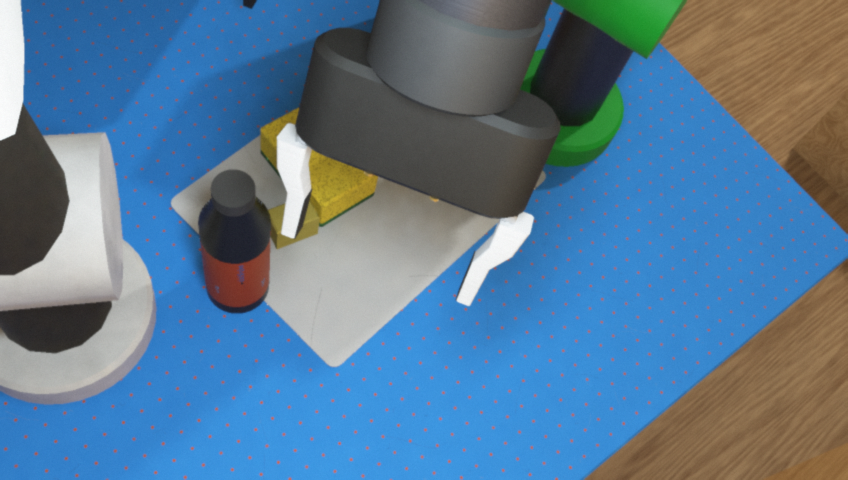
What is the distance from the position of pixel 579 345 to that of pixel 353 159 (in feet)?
1.365

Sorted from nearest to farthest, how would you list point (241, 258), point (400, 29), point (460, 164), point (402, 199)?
1. point (400, 29)
2. point (460, 164)
3. point (241, 258)
4. point (402, 199)

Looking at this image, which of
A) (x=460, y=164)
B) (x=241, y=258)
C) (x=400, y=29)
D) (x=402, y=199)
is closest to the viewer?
(x=400, y=29)

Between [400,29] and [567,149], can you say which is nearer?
[400,29]

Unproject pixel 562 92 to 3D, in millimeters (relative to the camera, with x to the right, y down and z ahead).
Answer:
(124, -132, 809)

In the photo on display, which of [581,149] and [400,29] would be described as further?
[581,149]

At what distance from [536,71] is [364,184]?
201mm

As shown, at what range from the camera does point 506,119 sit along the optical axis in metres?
0.408

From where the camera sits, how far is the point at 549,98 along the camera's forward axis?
0.827 meters

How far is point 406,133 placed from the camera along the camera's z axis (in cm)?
41.9

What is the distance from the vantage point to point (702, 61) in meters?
2.036

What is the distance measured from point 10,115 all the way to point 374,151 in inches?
6.49

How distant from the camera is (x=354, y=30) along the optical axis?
0.433m

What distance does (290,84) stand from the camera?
2.831 ft

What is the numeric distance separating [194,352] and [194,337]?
0.013 metres

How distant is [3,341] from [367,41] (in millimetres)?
415

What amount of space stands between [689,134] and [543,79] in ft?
0.617

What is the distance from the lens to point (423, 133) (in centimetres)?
41.7

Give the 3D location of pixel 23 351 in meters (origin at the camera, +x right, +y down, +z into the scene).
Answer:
(-0.299, 0.083, 0.675)

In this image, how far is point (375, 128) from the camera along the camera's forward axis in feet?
1.381

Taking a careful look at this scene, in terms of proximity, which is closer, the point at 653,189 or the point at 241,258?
the point at 241,258

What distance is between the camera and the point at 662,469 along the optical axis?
5.224 ft

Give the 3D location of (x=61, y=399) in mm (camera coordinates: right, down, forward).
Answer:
(-274, 120, 684)
